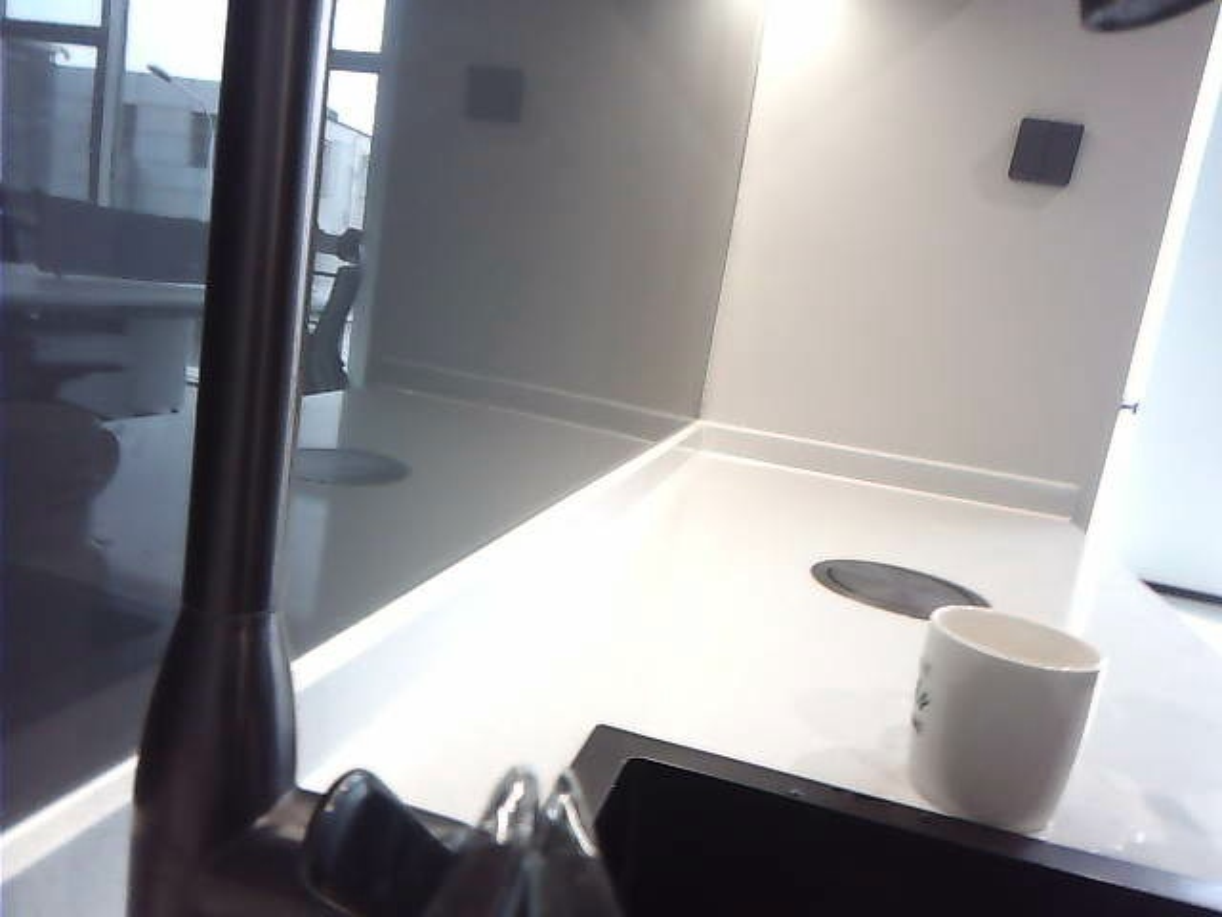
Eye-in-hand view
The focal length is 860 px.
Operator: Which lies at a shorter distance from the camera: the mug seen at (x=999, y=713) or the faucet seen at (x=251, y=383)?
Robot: The faucet is in front.
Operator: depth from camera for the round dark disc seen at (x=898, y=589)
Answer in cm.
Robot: Roughly 83.8 cm from the viewpoint.
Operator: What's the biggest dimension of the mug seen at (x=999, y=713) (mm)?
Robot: I'd guess 120 mm.
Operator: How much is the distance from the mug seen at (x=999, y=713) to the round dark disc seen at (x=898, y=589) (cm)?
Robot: It's about 40.8 cm.
